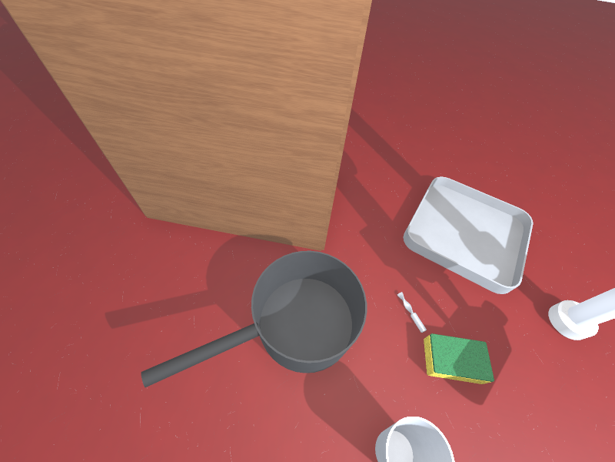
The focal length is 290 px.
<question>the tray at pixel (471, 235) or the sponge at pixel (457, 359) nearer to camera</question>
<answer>The sponge.</answer>
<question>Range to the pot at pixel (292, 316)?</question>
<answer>58.8 cm.</answer>
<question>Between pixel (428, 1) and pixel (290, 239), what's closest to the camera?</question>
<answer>Pixel (290, 239).</answer>
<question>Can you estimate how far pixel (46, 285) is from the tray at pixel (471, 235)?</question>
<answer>98.8 cm.</answer>
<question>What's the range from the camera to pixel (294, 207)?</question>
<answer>57.3 cm.</answer>
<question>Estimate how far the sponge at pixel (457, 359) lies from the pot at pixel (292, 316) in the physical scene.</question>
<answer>31.9 cm.</answer>
